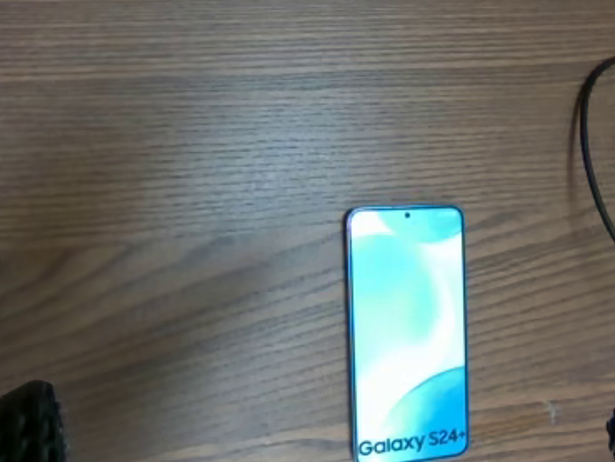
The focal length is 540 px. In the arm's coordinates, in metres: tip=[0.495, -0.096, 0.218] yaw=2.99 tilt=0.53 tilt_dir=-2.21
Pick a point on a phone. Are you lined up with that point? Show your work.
Phone: at (405, 237)
Going straight down, the gripper lands at: (219, 279)
Error right in the image ≈ 0.110 m
Error up in the image ≈ 0.025 m
Image right, in the arm's axes = (cos(yaw), sin(yaw)) = (cos(2.99), sin(2.99)) = (-0.989, 0.151)
Image up, in the arm's axes = (-sin(yaw), cos(yaw)) = (-0.151, -0.989)
Move = error right · image right + error up · image up = 0.110 · (-0.989, 0.151) + 0.025 · (-0.151, -0.989) = (-0.113, -0.008) m
Target = tip + move = (0.495, -0.096) + (-0.113, -0.008) = (0.382, -0.104) m
Distance to move = √((-0.113)² + (-0.008)²) = 0.113 m
Lined up (within 0.02 m)? 0.113 ≥ 0.02, so no
